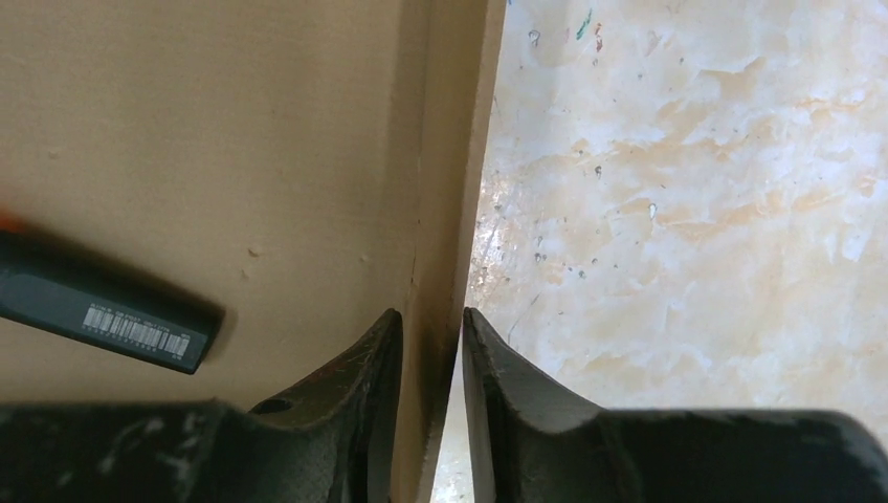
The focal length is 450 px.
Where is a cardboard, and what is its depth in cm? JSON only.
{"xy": [245, 138], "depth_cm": 15.7}
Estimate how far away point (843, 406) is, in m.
0.227
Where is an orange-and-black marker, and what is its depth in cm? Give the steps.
Pixel: (66, 296)
Opposite edges: (78, 339), (109, 270)
Size in the image = sqrt((109 - 78)^2 + (339 - 270)^2) = 76 px
Real size: about 2.5 cm
Depth = focal length * real size / size in the image = 450 * 2.5 / 76 = 14.8 cm
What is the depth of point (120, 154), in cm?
15.2
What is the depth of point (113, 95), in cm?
14.8
